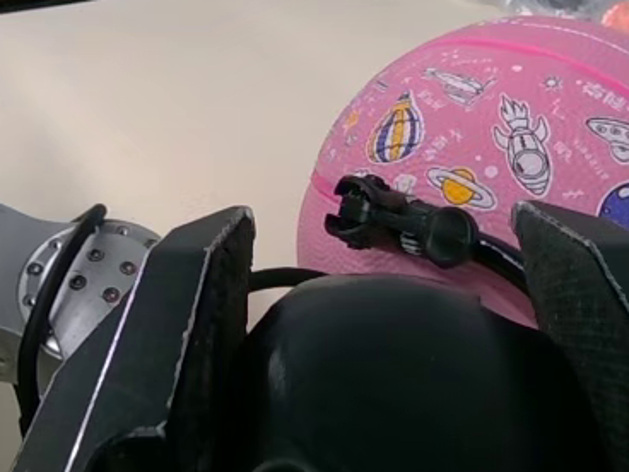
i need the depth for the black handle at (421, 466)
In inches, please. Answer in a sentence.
The distance from the camera to the black handle at (421, 466) is 2.5 in.

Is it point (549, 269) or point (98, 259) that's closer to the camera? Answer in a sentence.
Between point (98, 259) and point (549, 269), the nearer to the camera turns out to be point (549, 269).

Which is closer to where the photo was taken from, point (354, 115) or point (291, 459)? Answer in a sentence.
Comparing point (354, 115) and point (291, 459), the smaller distance from the camera belongs to point (291, 459).

